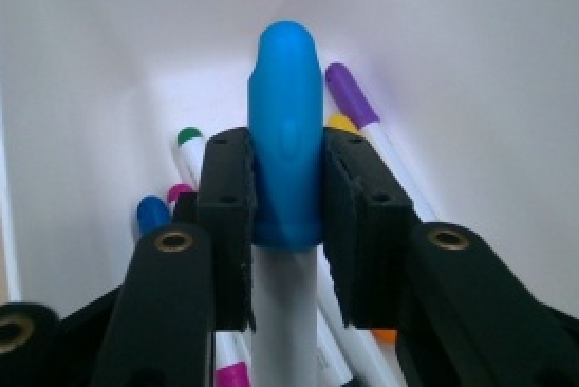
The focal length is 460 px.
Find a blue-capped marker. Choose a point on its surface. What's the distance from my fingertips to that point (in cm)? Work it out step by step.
Where the fingertips would meet: at (282, 160), depth: about 11.2 cm
Blue-capped marker: at (286, 77), depth: about 10.5 cm
Ahead = object depth - fingertip depth = 10.5 - 11.2 = -0.7 cm
Right of the fingertips: about 0.0 cm
Down from the fingertips: about -1.9 cm
Straight-line distance = sqrt(ahead^2 + right^2 + down^2) = sqrt((-0.7)^2 + 0.0^2 + (-1.9)^2) = 2.0 cm
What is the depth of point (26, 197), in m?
0.11
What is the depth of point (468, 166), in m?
0.23
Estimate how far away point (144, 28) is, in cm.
24.1
